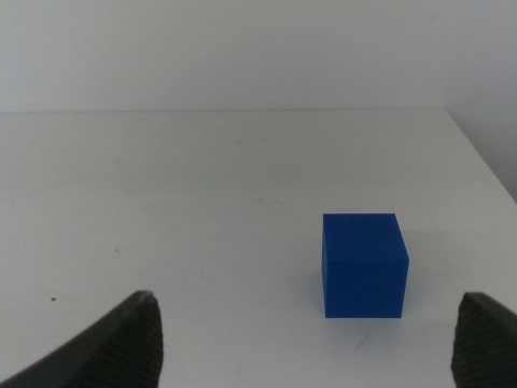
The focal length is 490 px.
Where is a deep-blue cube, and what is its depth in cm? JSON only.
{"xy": [364, 249], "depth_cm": 30.2}
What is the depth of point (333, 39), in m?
0.596
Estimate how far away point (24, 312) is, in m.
0.333
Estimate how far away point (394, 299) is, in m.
0.311
